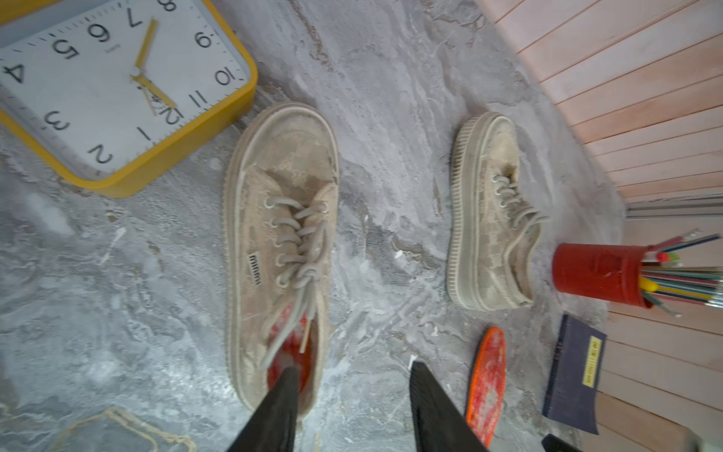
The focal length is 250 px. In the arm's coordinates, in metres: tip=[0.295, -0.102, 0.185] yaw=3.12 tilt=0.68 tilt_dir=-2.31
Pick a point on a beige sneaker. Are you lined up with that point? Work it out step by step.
Beige sneaker: at (282, 174)
Going straight down, the gripper lands at: (295, 314)
Error right in the image: about -0.001 m
Error up in the image: about 0.095 m
Image right, in the arm's axes = (cos(yaw), sin(yaw)) = (cos(3.12), sin(3.12)) = (-1.000, 0.022)
Image up, in the arm's axes = (-sin(yaw), cos(yaw)) = (-0.022, -1.000)
Move = error right * image right + error up * image up = -0.001 * (-1.000, 0.022) + 0.095 * (-0.022, -1.000) = (-0.001, -0.095) m
New position = tip + move = (0.295, -0.102) + (-0.001, -0.095) = (0.294, -0.197) m
Distance to move = sqrt((-0.001)^2 + (-0.095)^2) = 0.095 m
Lined up (within 0.02 m)? 0.095 >= 0.02, so no
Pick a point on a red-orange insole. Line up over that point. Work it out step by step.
Red-orange insole: at (485, 396)
Going straight down, the gripper lands at: (295, 314)
Error right in the image: about 0.302 m
Error up in the image: about -0.171 m
Image right, in the arm's axes = (cos(yaw), sin(yaw)) = (cos(3.12), sin(3.12)) = (-1.000, 0.022)
Image up, in the arm's axes = (-sin(yaw), cos(yaw)) = (-0.022, -1.000)
Move = error right * image right + error up * image up = 0.302 * (-1.000, 0.022) + (-0.171) * (-0.022, -1.000) = (-0.298, 0.178) m
New position = tip + move = (0.295, -0.102) + (-0.298, 0.178) = (-0.003, 0.076) m
Distance to move = sqrt((-0.298)^2 + 0.178^2) = 0.347 m
Lined up already (within 0.02 m)? 0.347 >= 0.02, so no
